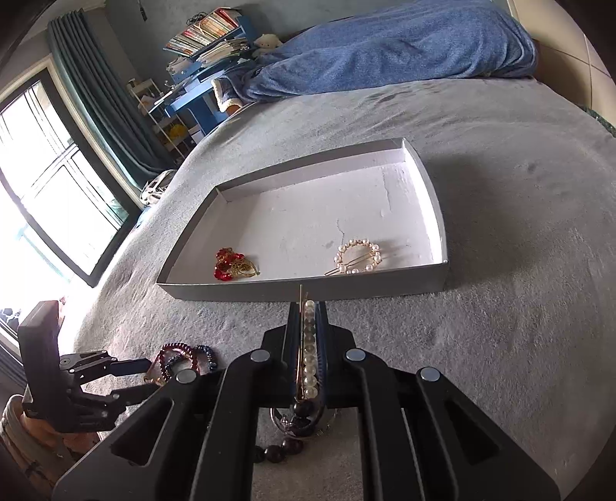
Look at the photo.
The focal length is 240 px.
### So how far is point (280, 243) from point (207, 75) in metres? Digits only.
1.490

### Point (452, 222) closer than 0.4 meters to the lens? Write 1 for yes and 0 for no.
1

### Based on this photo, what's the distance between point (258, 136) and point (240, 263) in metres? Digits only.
0.464

